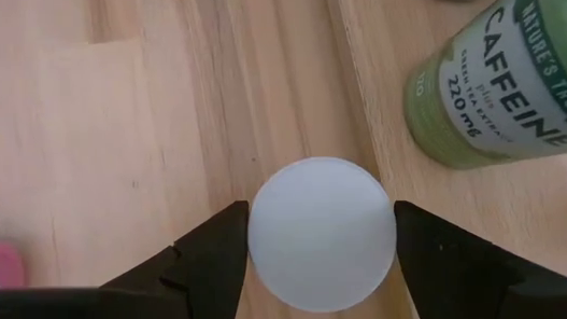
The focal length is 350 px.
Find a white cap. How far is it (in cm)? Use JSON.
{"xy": [322, 232], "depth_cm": 10.1}
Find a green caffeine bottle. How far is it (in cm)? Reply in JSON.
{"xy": [532, 66], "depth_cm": 7.8}
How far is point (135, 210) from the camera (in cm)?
15.8
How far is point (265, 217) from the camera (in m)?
0.10
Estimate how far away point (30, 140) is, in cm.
15.7
